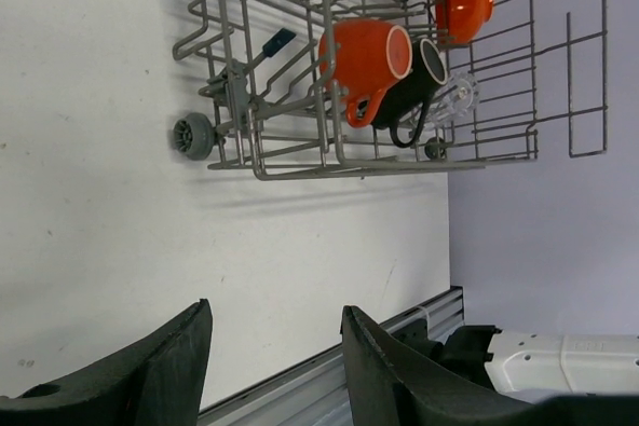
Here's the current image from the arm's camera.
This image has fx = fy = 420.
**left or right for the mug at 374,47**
right

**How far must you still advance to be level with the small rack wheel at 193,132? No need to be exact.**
19 centimeters

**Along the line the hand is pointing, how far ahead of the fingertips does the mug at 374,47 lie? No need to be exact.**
24 centimeters

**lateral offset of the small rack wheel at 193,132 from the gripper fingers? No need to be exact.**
left by 7 centimeters

